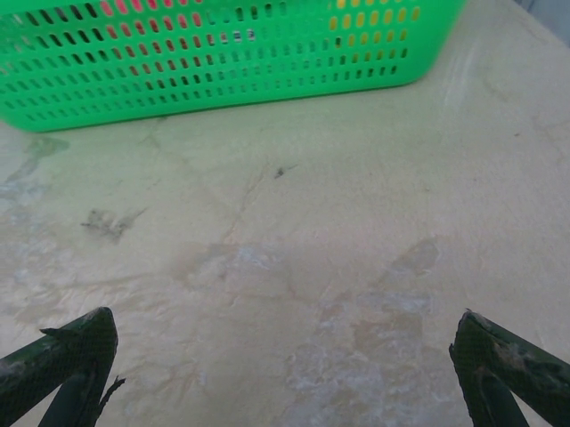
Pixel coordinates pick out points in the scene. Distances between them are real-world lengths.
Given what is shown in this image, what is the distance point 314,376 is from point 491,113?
18.9 cm

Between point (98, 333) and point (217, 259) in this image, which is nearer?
point (98, 333)

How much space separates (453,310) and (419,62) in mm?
152

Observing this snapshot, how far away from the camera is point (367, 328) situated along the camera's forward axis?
146 millimetres

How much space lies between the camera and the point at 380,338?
0.469 feet

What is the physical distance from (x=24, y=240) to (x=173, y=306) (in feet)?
0.328

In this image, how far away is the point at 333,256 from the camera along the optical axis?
16.7cm

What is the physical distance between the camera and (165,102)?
0.226 m

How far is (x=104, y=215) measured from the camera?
19.5cm

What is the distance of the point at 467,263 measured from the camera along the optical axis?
15.9cm

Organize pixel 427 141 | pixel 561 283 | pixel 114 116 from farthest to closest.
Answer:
pixel 114 116
pixel 427 141
pixel 561 283

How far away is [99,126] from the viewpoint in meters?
0.242

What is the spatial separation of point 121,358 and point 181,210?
0.078 metres

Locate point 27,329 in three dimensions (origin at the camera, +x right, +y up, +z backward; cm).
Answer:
(-11.7, -5.4, -15.9)

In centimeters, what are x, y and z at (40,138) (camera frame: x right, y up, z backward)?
(-16.8, 5.1, -24.1)

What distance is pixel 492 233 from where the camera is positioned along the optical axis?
0.547ft

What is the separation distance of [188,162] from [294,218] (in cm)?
7.9

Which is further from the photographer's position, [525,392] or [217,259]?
[217,259]

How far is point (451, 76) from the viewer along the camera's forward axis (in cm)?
24.1

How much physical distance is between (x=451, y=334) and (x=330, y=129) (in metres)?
0.134

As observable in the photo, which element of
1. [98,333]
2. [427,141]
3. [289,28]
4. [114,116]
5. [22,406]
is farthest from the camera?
[114,116]

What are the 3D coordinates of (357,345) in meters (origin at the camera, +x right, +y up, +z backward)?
(0.030, -0.055, -0.142)

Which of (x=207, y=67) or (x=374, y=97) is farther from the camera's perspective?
(x=374, y=97)
